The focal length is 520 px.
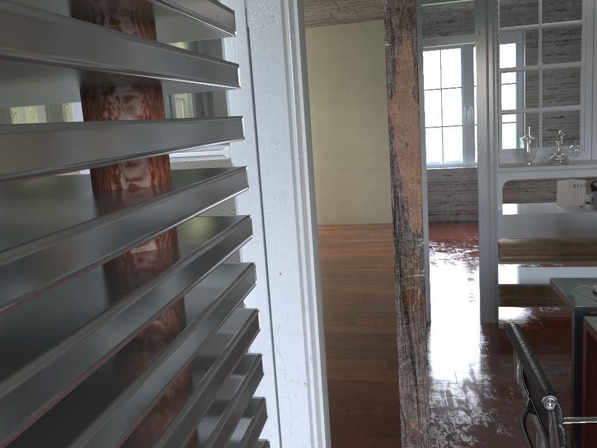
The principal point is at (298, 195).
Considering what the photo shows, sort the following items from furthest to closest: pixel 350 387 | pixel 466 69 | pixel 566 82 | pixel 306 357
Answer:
pixel 466 69 > pixel 566 82 > pixel 350 387 > pixel 306 357

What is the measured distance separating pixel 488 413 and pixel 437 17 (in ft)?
8.81

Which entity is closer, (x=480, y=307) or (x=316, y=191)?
(x=480, y=307)

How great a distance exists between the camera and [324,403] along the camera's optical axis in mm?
1618

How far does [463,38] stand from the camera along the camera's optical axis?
3.75 m

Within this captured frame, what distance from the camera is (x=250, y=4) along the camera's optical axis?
1.41m

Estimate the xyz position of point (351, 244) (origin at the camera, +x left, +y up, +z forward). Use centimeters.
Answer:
(-70, -65, 673)

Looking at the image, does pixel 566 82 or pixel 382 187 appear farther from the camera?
pixel 382 187

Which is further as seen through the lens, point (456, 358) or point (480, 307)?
point (480, 307)

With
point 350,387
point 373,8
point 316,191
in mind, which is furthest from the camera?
point 316,191

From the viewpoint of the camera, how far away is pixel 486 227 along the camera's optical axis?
155 inches

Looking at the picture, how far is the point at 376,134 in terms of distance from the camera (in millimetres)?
7697

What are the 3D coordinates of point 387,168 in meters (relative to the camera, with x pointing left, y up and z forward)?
(-1.34, 0.40, 7.74)

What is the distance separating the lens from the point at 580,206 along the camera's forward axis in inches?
150

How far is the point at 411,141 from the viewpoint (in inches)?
44.3

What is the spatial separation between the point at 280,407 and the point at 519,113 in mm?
3331

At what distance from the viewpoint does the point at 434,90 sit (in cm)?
757

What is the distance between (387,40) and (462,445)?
227cm

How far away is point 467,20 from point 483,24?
0.12 meters

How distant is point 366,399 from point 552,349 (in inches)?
56.1

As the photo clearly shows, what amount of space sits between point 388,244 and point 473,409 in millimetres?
3786

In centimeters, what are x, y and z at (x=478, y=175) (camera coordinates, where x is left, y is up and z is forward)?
(-135, 14, 388)

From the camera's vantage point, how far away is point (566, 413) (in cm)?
280
